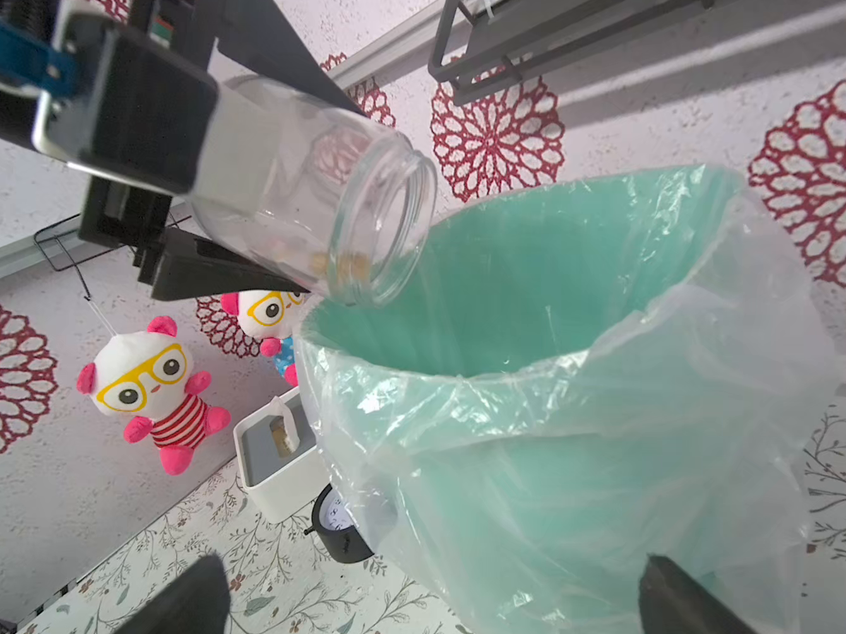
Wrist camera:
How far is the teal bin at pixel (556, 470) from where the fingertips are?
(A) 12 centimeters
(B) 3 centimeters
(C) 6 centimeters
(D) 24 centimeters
(C)
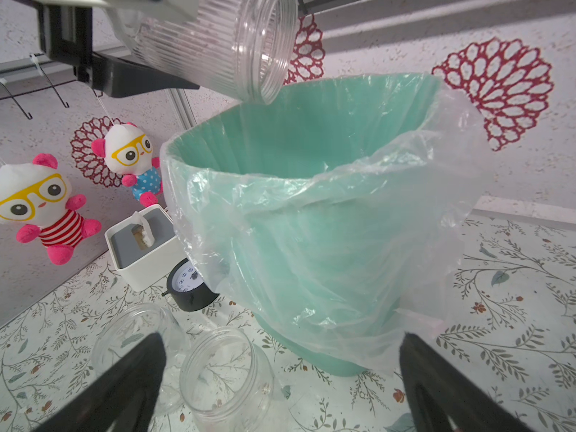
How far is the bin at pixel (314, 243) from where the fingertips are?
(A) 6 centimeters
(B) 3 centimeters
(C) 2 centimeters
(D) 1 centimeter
(A)
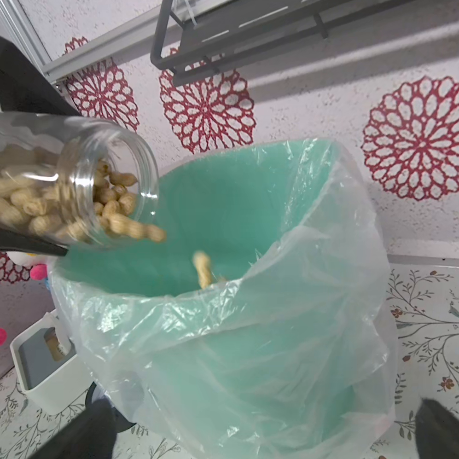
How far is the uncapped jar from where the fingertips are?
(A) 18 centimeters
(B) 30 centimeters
(A)
